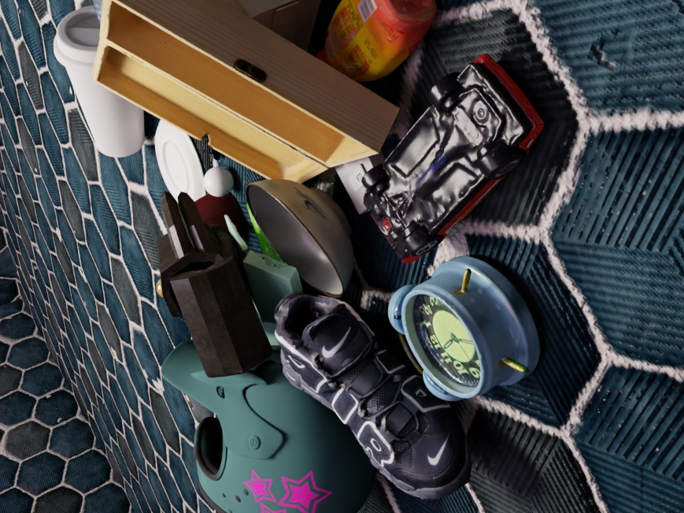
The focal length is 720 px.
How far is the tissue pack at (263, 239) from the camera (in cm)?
87.2
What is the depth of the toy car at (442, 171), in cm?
57.4
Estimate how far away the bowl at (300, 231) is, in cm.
76.3
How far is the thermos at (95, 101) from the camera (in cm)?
111.4
